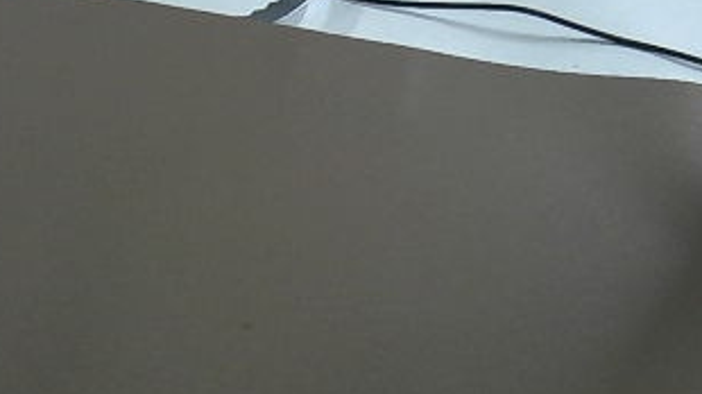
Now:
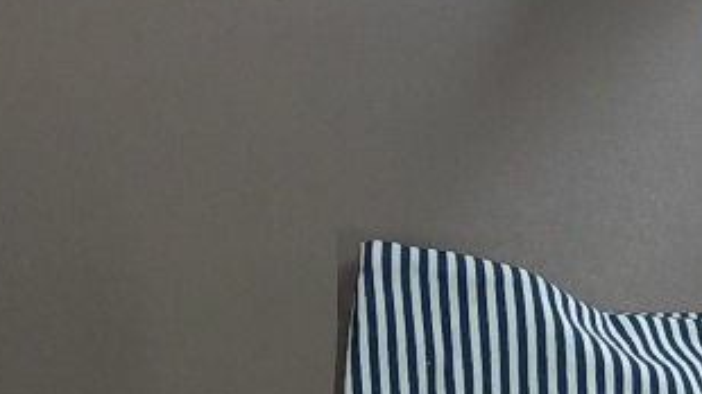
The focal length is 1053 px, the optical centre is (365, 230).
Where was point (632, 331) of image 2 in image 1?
out of view
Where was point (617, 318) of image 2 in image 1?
out of view
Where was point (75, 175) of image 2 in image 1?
out of view
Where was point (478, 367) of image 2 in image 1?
out of view
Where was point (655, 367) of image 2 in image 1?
out of view
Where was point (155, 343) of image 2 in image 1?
out of view
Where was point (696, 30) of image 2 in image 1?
out of view
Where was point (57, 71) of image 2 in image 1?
out of view
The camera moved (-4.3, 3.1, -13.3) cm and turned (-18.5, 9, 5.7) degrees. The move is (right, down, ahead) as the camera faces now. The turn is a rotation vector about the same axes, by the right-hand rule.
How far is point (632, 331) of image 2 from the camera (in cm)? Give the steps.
Match in image 1: out of view, so can't triangulate
Estimated depth ≈ 37.5 cm
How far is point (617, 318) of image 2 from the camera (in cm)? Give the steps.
Match in image 1: out of view, so can't triangulate
Estimated depth ≈ 37.7 cm
